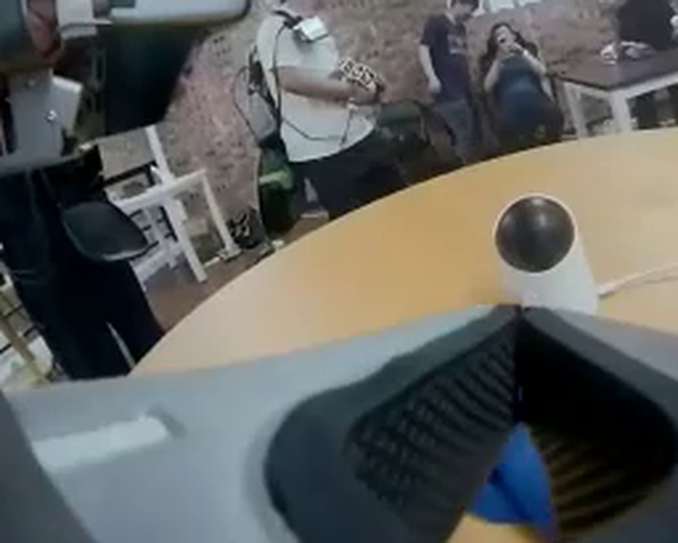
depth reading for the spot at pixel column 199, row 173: 3.50 m.
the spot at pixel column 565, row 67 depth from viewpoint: 2.68 m.
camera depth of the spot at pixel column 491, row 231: 0.54 m.
